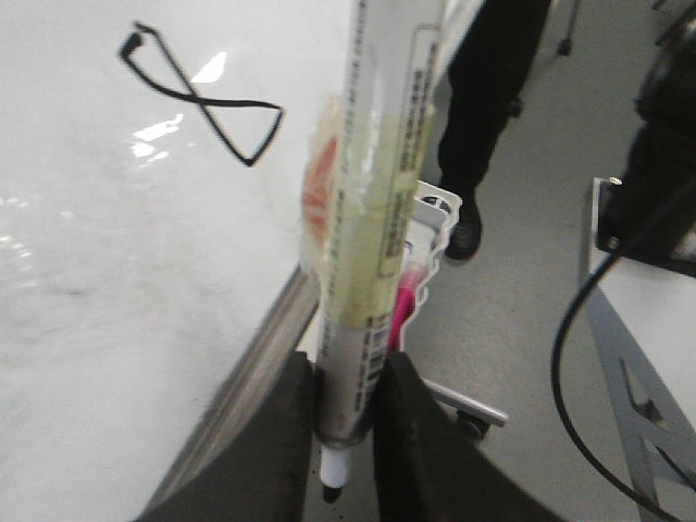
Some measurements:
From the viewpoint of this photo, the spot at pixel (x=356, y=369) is 11.0 centimeters away.
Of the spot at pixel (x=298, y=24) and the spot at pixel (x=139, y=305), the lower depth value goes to the spot at pixel (x=139, y=305).
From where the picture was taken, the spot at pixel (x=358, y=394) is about 11.3 centimeters away.
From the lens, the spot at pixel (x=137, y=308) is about 19.2 centimeters away.
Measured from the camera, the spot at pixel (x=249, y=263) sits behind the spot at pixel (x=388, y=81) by 15.2 centimeters.
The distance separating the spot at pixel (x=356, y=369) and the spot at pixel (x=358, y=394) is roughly 0.7 centimeters.
